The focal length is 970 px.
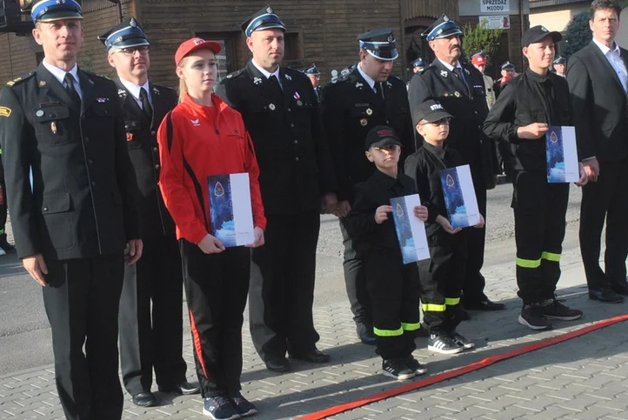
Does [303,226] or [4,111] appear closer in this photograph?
[4,111]

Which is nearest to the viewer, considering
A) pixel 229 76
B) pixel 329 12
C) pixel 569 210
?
pixel 229 76

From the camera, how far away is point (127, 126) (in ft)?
18.7

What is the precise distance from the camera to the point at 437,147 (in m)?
6.60

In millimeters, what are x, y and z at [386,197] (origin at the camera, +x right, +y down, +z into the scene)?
(448, -75, 5983)

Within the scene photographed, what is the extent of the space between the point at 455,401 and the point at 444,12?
21.8 meters

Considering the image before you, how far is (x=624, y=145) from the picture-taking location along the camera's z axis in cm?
747

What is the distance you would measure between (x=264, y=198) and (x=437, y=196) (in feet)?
3.85

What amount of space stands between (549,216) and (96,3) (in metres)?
18.3

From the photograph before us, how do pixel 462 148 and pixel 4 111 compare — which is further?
pixel 462 148

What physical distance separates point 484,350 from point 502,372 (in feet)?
1.85

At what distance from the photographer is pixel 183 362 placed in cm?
614

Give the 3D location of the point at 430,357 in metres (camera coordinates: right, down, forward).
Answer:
(0.78, 0.98, 6.43)

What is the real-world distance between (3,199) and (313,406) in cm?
847

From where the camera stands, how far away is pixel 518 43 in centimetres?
2819

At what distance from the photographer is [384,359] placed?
6.08 meters

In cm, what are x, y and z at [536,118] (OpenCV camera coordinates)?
(159, -65, 693)

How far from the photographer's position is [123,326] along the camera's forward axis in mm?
5881

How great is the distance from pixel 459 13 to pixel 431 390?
22.8 metres

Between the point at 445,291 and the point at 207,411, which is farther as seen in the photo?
the point at 445,291

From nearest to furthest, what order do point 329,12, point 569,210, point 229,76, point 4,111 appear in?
point 4,111 < point 229,76 < point 569,210 < point 329,12

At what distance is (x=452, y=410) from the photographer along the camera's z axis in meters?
5.32

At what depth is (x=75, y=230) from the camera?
187 inches
